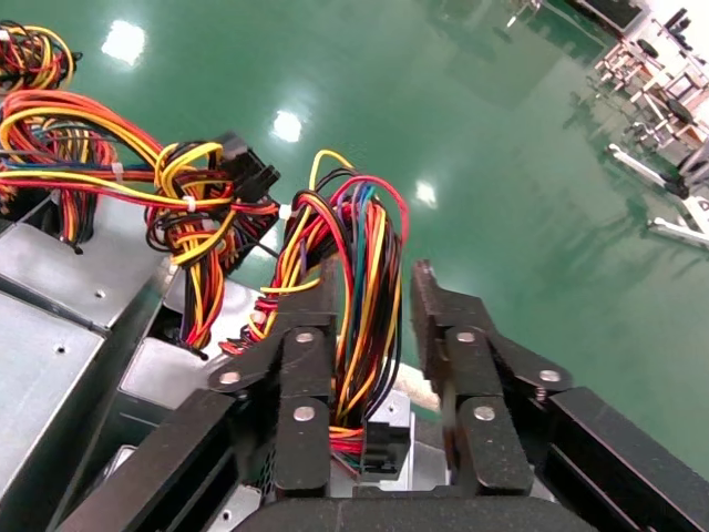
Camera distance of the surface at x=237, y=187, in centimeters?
22.0 centimeters.
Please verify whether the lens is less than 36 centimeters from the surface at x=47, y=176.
yes
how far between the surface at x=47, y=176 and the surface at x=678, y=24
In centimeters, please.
Straight line: 663.0 centimeters.
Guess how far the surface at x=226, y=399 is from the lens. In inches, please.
Looks like 3.8 inches.
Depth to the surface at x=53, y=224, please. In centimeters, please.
The surface at x=53, y=224 sits about 23.2 centimeters away.
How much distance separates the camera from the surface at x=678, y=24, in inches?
Its depth is about 204.1 inches.
